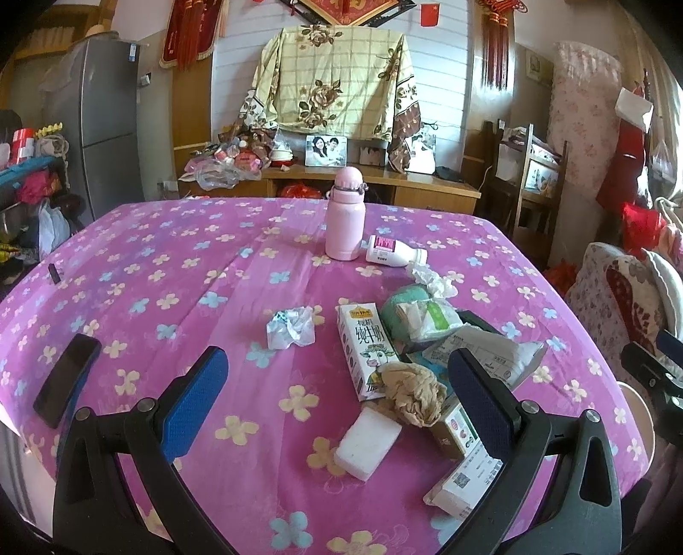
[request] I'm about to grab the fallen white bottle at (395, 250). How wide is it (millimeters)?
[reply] Around 47 millimeters across.
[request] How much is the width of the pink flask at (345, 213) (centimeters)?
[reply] Close to 7 centimeters.
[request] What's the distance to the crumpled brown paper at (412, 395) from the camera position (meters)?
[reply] I'd estimate 0.20 meters.
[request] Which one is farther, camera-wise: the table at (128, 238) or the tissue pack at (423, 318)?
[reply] The table is the farther one.
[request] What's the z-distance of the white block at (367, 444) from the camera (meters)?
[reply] Somewhere near 0.19 meters.
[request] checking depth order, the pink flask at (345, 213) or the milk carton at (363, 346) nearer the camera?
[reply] The milk carton is in front.
